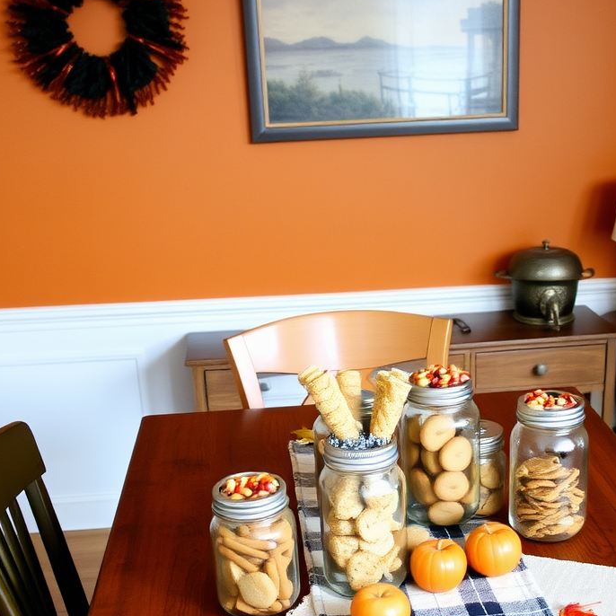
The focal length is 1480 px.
**Question:** 0.055m wide hole, the jar filled with cookie at <441, 445> pass or not
Return a boolean.
**Answer:** false

**Question:** Before I go further, how long is the glass mason jar at <362, 516>?
**Answer:** around 0.20m

**Question:** Longest visible extent of the jar filled with cookie at <441, 445>?
**Answer:** around 0.25m

**Question:** If you stretched a string from the metal lidded pot at <545, 284> straight to the jar filled with cookie at <441, 445>, how long would it be?
**Answer:** around 1.54m

**Question:** Which is further into the scene, the jar filled with cookie at <441, 445> or the black wreath?
**Answer:** the black wreath

**Question:** Which is closer to the camera if you compare the wooden sideboard and the glass mason jar at <362, 516>?
**Answer:** the glass mason jar

